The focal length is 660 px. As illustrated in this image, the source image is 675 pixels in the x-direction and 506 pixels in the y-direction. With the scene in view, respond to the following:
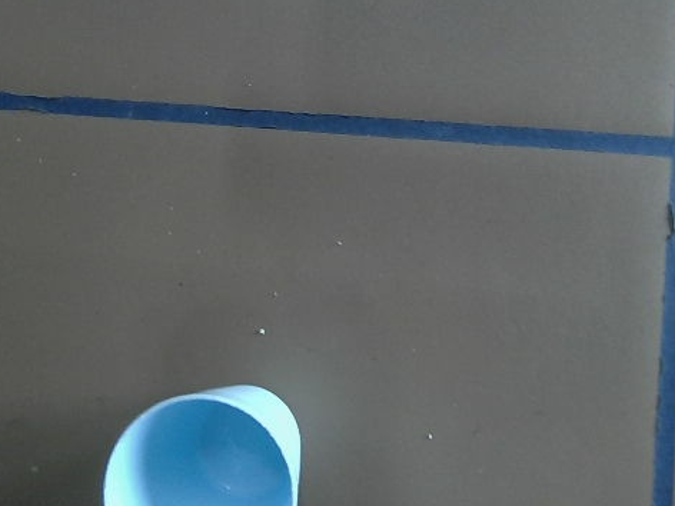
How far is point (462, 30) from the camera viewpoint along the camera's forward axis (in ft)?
1.12

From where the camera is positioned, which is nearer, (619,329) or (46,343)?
(619,329)

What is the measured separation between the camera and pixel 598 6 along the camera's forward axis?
1.099 ft

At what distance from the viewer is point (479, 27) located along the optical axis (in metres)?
0.34

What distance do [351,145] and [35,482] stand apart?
24.2cm

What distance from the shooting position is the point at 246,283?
346 millimetres

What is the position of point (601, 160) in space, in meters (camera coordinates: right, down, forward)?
(0.134, -0.047, 0.334)

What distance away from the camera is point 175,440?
0.32 m

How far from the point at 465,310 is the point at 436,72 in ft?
0.41

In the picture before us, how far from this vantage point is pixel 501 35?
1.111ft

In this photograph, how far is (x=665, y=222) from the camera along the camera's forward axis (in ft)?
1.08

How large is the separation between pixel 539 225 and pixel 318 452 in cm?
16.2

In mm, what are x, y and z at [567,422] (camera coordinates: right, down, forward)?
(115, 85, 332)

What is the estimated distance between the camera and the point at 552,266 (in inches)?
13.17

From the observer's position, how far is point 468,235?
0.34 meters

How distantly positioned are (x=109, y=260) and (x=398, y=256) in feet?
0.50

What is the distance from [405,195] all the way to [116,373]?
0.18 meters

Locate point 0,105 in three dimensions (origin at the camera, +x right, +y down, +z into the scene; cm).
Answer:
(-18.3, -8.0, 35.8)

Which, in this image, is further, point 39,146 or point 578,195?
point 39,146
